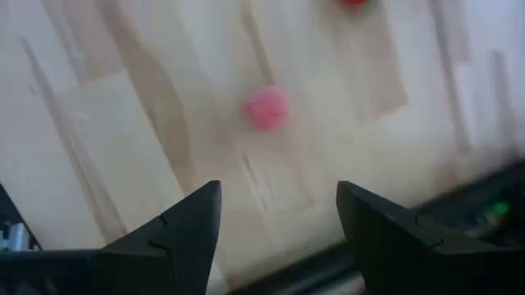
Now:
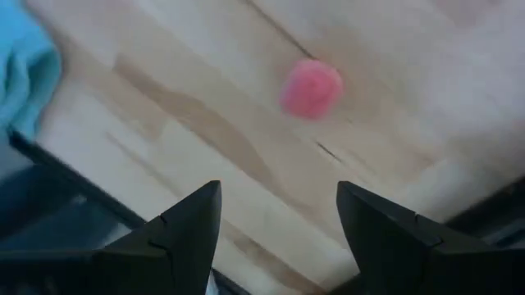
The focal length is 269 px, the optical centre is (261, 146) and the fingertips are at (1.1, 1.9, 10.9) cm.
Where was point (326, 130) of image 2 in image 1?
[260, 149]
